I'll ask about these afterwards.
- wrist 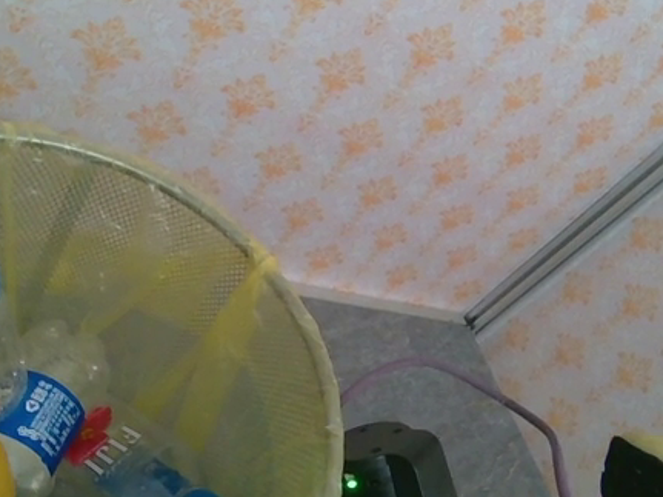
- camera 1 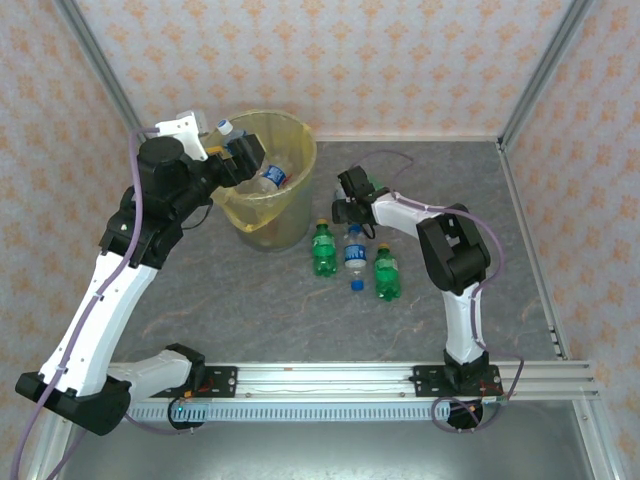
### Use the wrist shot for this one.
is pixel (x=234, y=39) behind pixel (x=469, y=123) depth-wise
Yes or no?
no

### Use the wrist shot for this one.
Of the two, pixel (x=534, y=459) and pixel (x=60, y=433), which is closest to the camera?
pixel (x=60, y=433)

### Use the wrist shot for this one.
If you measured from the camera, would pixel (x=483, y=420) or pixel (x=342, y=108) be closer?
pixel (x=342, y=108)

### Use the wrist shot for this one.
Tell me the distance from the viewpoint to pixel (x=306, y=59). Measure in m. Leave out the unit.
0.577

